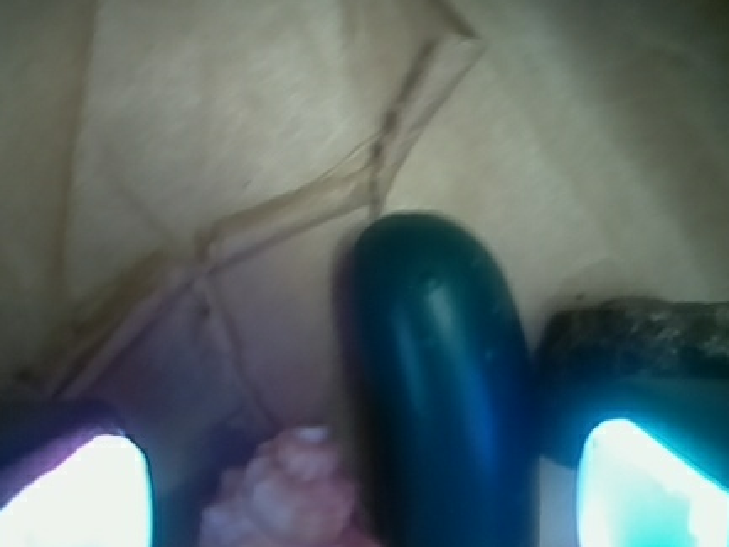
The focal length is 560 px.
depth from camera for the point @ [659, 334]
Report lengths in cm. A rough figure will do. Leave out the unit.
8
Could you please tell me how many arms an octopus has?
Eight arms
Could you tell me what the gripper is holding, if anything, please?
Nothing is clearly being held
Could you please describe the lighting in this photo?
Dim, with bright bluish glare at the bottom
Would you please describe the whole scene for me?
A smooth, dark green, rounded object lies on a pale, creased surface, with a pinkish, bumpy, shell-like object beside it. A dark, rough-looking object sits to the right. Two brightly lit shapes glow at the lower left and lower right edges.
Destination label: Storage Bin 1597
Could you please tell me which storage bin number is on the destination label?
The destination label gives storage bin number 1597.
